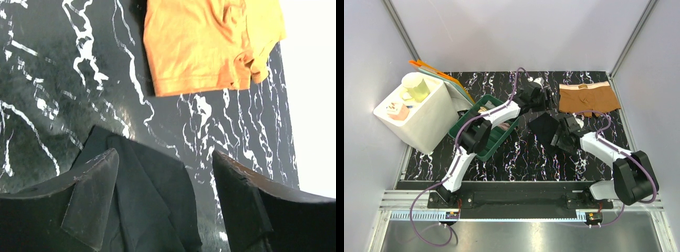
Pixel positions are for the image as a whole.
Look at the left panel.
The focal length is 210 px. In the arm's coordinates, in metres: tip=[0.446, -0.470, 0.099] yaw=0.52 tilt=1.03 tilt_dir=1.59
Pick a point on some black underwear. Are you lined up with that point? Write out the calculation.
Black underwear: pixel (152, 195)
Going straight down, the gripper lands at: (118, 145)
Error right in the picture ~ 0.044 m
Error up in the picture ~ -0.061 m
Picture right, in the arm's axes = (cos(yaw), sin(yaw)) = (cos(0.52), sin(0.52)) = (0.868, 0.497)
Picture up, in the arm's axes = (-sin(yaw), cos(yaw)) = (-0.497, 0.868)
Move = error right * picture right + error up * picture up = 0.044 * (0.868, 0.497) + (-0.061) * (-0.497, 0.868) = (0.069, -0.031) m
Goal = tip + move = (0.446, -0.470) + (0.069, -0.031) = (0.515, -0.501) m
Length of the move = sqrt(0.069**2 + (-0.031)**2) = 0.076 m
Lined up (within 0.02 m)? 0.076 >= 0.02, so no
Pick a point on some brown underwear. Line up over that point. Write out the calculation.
Brown underwear: pixel (204, 47)
Going straight down, the gripper lands at: (118, 145)
Error right in the picture ~ 0.115 m
Error up in the picture ~ 0.125 m
Picture right, in the arm's axes = (cos(yaw), sin(yaw)) = (cos(0.52), sin(0.52)) = (0.868, 0.497)
Picture up, in the arm's axes = (-sin(yaw), cos(yaw)) = (-0.497, 0.868)
Move = error right * picture right + error up * picture up = 0.115 * (0.868, 0.497) + 0.125 * (-0.497, 0.868) = (0.038, 0.166) m
Goal = tip + move = (0.446, -0.470) + (0.038, 0.166) = (0.484, -0.304) m
Length of the move = sqrt(0.038**2 + 0.166**2) = 0.170 m
Lined up before the move (within 0.02 m)? 0.170 >= 0.02, so no
